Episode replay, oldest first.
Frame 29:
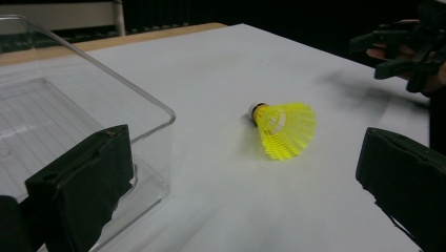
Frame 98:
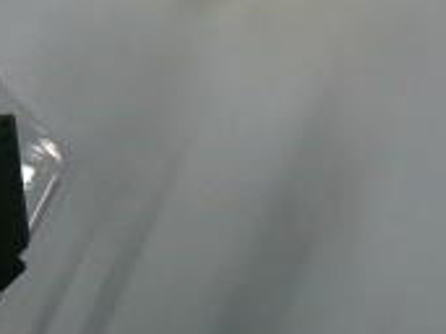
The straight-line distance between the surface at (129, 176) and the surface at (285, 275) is 7 centimeters.
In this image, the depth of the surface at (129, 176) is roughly 22 centimeters.
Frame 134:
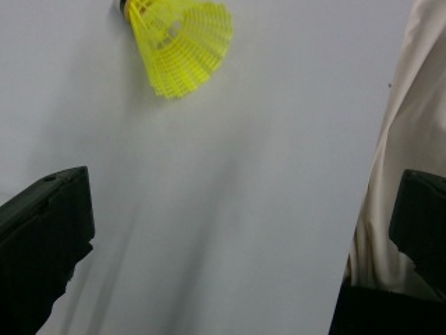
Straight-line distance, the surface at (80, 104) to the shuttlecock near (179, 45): 8 centimeters.
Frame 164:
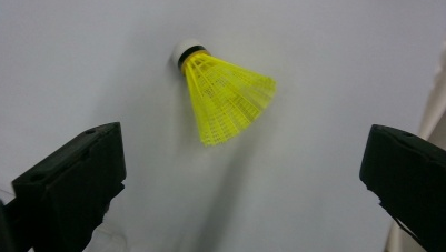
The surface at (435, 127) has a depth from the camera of 21 centimeters.
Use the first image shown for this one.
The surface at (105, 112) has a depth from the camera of 22 centimeters.
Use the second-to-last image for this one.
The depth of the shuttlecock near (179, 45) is 21 centimeters.
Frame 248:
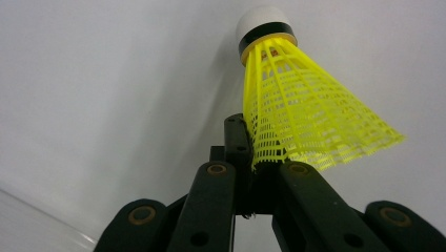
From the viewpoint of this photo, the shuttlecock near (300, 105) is 8 centimeters away.
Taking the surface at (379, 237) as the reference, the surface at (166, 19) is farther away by 10 centimeters.
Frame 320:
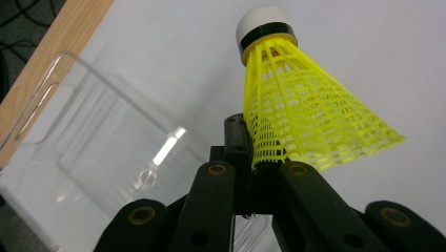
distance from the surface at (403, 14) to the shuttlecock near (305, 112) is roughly 24 centimeters
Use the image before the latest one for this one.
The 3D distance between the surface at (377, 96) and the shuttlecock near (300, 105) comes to 9 centimeters.
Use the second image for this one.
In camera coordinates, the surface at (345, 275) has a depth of 21 centimeters.
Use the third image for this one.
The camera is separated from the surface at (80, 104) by 21 centimeters.
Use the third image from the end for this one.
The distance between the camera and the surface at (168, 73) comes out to 20 centimeters.
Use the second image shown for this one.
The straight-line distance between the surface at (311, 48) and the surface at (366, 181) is 6 centimeters.
